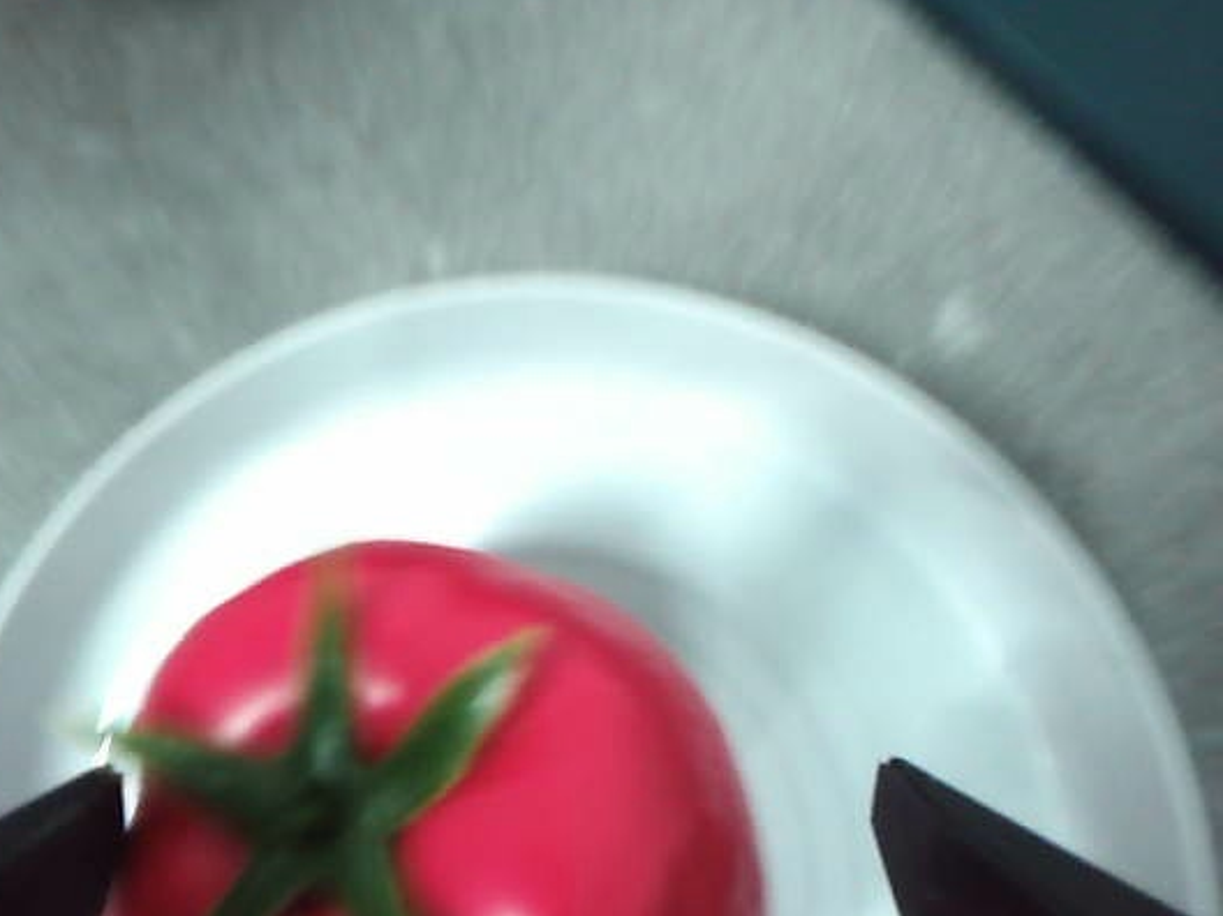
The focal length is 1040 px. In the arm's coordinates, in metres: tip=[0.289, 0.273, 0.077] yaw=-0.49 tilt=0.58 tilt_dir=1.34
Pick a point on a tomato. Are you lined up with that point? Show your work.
Tomato: at (440, 829)
Going straight down, the gripper lands at: (509, 795)
Gap right in the image ≈ -0.004 m
Gap up in the image ≈ -0.002 m
Image right, in the arm's axes = (cos(yaw), sin(yaw)) = (cos(-0.49), sin(-0.49)) = (0.882, -0.471)
Image up, in the arm's axes = (-sin(yaw), cos(yaw)) = (0.471, 0.882)
Move = gap right * image right + gap up * image up = -0.004 * (0.882, -0.471) + (-0.002) * (0.471, 0.882) = (-0.004, 0.000) m
Goal = tip + move = (0.289, 0.273) + (-0.004, 0.000) = (0.285, 0.273) m
Distance to move = sqrt((-0.004)^2 + 0.000^2) = 0.004 m
Lined up (within 0.02 m)? 0.004 < 0.02, so yes
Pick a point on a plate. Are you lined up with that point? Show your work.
Plate: at (900, 526)
Going straight down, the gripper lands at: (509, 795)
Gap right in the image ≈ 0.056 m
Gap up in the image ≈ 0.040 m
Image right, in the arm's axes = (cos(yaw), sin(yaw)) = (cos(-0.49), sin(-0.49)) = (0.882, -0.471)
Image up, in the arm's axes = (-sin(yaw), cos(yaw)) = (0.471, 0.882)
Move = gap right * image right + gap up * image up = 0.056 * (0.882, -0.471) + 0.040 * (0.471, 0.882) = (0.068, 0.009) m
Goal = tip + move = (0.289, 0.273) + (0.068, 0.009) = (0.357, 0.282) m
Distance to move = sqrt(0.068^2 + 0.009^2) = 0.069 m
Lined up (within 0.02 m)? 0.069 >= 0.02, so no
